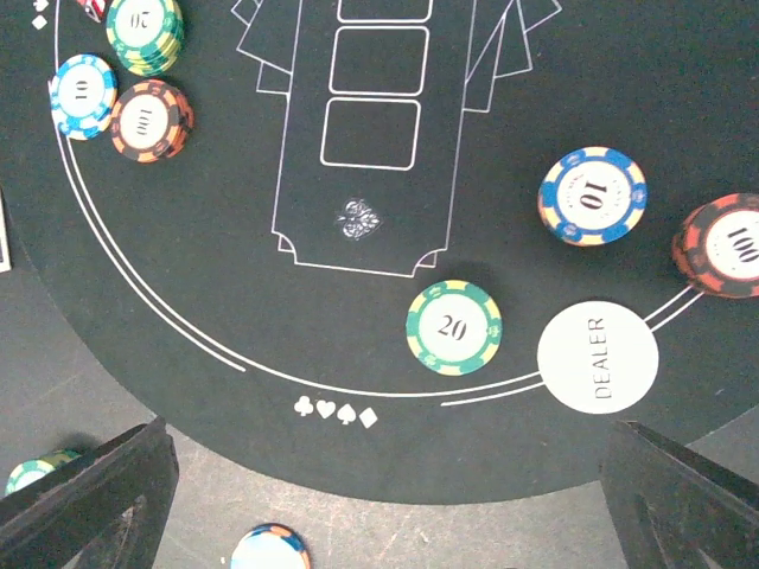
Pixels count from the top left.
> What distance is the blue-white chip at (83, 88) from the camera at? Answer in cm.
around 24.9 cm
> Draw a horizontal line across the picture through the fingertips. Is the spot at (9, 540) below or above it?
below
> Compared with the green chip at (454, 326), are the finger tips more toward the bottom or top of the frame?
bottom
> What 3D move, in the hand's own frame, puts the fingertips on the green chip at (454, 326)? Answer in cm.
right 2.9 cm / down 2.9 cm / forward 9.8 cm
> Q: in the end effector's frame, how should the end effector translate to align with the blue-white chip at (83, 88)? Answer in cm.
left 16.5 cm / up 5.9 cm
